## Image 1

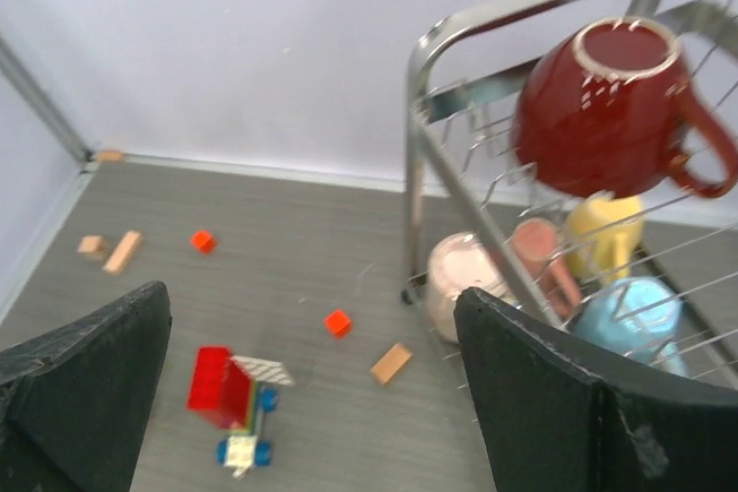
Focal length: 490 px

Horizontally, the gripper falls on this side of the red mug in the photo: left
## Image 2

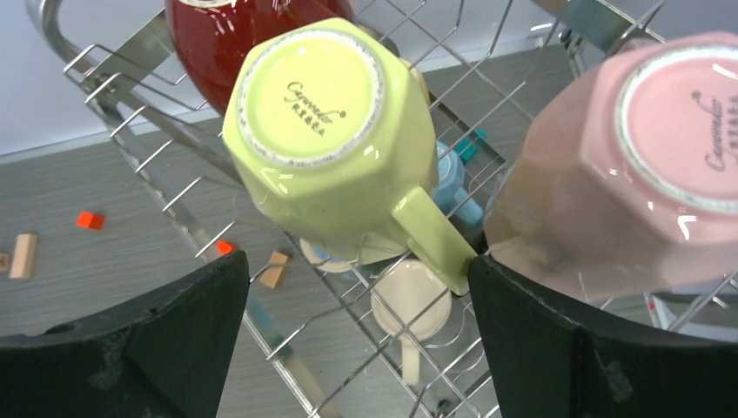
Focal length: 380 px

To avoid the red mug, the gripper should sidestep right.
